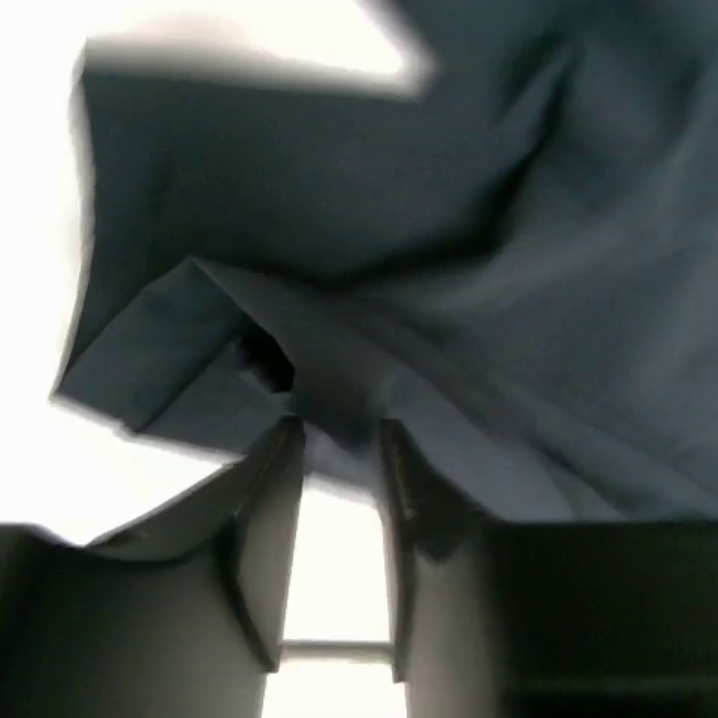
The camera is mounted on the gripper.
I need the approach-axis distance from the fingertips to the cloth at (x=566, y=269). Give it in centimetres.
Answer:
Still 7 centimetres.
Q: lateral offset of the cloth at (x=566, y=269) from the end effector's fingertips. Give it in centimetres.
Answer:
Just about 8 centimetres to the right.
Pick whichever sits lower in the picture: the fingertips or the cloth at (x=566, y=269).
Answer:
The fingertips are lower in the picture.
